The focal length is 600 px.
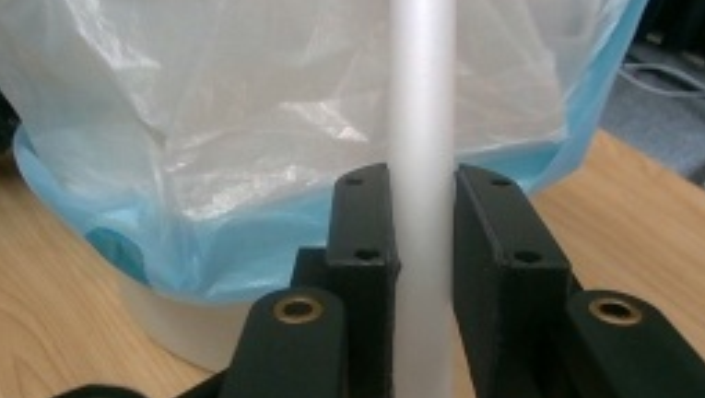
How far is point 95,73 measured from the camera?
0.569ft

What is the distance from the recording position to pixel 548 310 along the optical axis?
75mm

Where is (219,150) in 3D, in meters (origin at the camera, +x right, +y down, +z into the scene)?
(-0.034, -0.012, 0.154)

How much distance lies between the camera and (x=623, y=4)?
0.542 ft

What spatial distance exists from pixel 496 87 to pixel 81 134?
0.137 m

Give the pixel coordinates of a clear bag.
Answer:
[258, 67]

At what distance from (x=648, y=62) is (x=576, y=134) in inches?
83.21

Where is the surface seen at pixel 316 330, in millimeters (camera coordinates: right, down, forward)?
(-4, 15, 67)

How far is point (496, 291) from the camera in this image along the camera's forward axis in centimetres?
7.6

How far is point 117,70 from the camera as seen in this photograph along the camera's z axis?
0.553 feet

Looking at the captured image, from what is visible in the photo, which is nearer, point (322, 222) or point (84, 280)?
point (322, 222)

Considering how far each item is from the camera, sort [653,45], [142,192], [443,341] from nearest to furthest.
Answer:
1. [443,341]
2. [142,192]
3. [653,45]

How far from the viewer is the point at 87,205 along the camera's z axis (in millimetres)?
189

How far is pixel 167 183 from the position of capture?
0.517 feet

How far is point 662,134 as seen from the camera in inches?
66.70

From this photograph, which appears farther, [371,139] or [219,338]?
[219,338]

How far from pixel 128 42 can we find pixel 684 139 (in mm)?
1832
